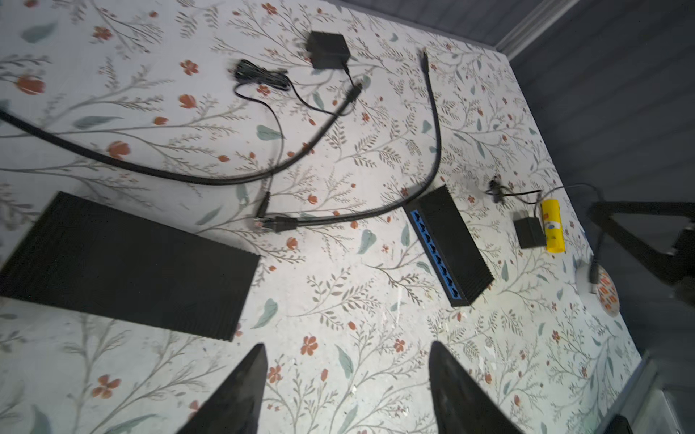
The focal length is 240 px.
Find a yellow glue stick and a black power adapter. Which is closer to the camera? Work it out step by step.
Yellow glue stick: pixel (551, 205), depth ≈ 47.1 cm
Black power adapter: pixel (327, 46), depth ≈ 31.9 cm
Compare the depths: 31.9 < 47.1
Closer to the camera: black power adapter
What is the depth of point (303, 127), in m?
0.30
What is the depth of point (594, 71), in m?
0.53
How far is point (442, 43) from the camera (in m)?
0.50
